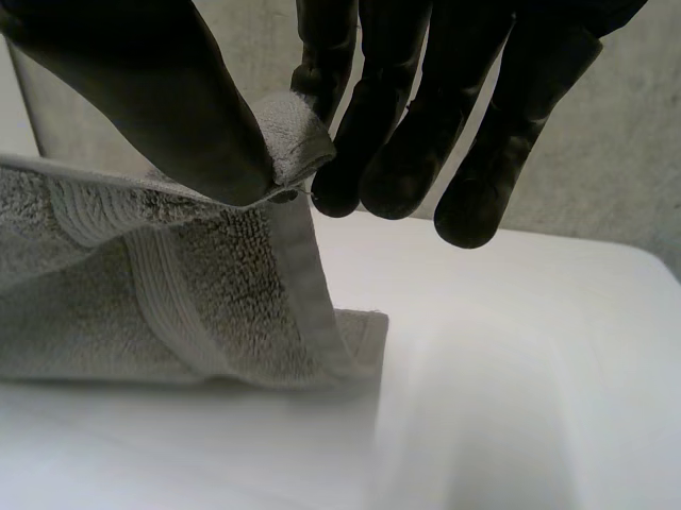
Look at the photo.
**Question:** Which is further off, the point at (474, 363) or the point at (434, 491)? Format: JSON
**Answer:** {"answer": "point at (474, 363)"}

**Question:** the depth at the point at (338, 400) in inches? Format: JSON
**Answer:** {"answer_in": 13.1}

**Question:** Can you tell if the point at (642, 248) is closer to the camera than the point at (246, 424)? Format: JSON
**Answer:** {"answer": false}

